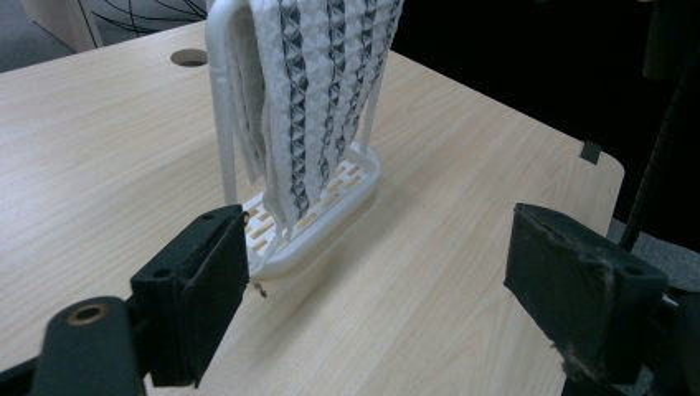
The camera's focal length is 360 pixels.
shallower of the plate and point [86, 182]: Plate not found
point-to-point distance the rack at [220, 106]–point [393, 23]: 13.3 cm
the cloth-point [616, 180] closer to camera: The cloth
